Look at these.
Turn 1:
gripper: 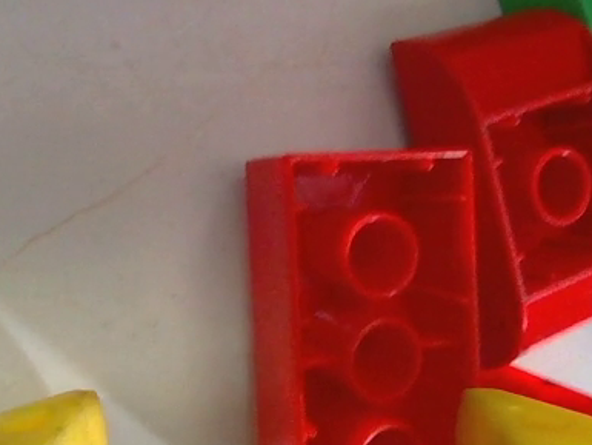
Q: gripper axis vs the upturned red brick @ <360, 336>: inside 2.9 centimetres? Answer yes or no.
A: Yes.
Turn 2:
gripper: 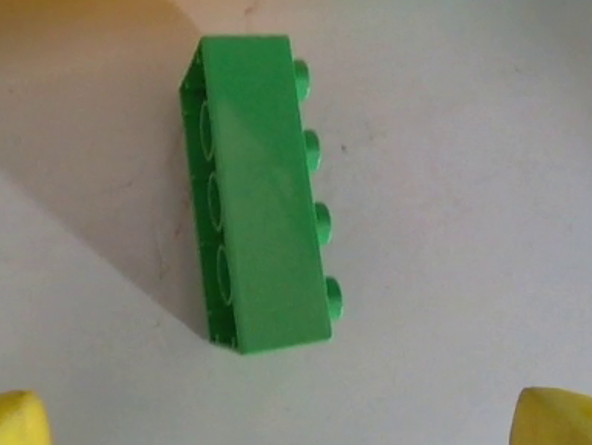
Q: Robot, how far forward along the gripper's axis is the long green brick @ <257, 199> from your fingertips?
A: About 3.8 centimetres.
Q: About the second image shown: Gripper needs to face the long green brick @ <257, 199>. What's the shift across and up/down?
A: Translate 0.4 centimetres to the left and 2.0 centimetres up.
